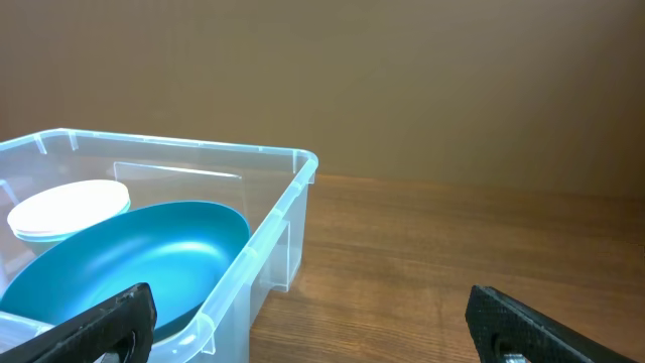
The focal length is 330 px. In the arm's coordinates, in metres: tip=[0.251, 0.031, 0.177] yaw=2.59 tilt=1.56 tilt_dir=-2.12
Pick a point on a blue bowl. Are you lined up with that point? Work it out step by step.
Blue bowl: at (168, 245)
Where the gripper would land if it went straight down: below the picture
Offset right in the picture ≈ -0.174 m
Offset up in the picture ≈ 0.235 m
Picture right, in the arm's axes = (cos(yaw), sin(yaw)) = (cos(2.59), sin(2.59)) = (-0.852, 0.524)
Picture up, in the arm's axes = (-sin(yaw), cos(yaw)) = (-0.524, -0.852)
Move = offset right · picture right + offset up · picture up = -0.174 · (-0.852, 0.524) + 0.235 · (-0.524, -0.852) = (0.025, -0.291) m
Target = tip + move = (0.251, 0.031) + (0.025, -0.291) = (0.276, -0.260) m
Length of the move = √(0.025² + (-0.291)²) = 0.292 m
Lined up (within 0.02 m)? 0.292 ≥ 0.02, so no
